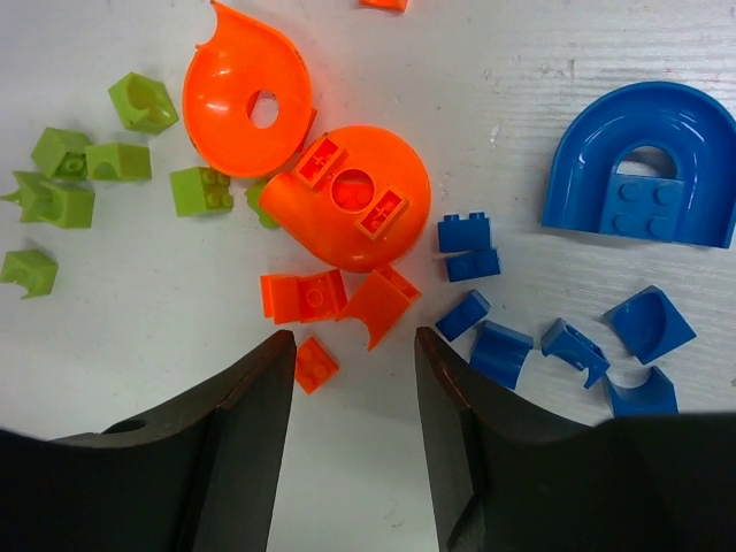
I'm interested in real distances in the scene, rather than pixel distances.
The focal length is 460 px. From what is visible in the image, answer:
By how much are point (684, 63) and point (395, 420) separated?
14.1cm

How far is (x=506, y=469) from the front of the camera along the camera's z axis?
5.1 cm

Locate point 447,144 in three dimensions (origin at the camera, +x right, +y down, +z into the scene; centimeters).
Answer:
(2.5, -4.3, 14.5)

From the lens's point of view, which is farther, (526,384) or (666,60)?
(526,384)

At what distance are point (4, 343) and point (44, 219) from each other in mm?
85

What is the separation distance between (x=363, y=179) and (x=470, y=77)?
0.046 metres

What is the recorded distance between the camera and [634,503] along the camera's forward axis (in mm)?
33

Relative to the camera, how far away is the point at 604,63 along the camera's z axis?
12.8cm

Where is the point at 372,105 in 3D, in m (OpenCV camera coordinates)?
(0.001, -0.058, 0.150)

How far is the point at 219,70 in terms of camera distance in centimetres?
14.9

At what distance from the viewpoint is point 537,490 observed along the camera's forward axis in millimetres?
50

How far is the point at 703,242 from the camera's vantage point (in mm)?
119

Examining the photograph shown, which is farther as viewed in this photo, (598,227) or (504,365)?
(504,365)

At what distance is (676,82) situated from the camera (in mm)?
123

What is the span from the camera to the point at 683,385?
0.134m

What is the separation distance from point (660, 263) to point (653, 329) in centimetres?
2.0

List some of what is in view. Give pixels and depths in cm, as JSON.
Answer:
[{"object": "blue arch", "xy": [644, 167], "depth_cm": 12.4}]

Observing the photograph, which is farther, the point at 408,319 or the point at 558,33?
the point at 408,319
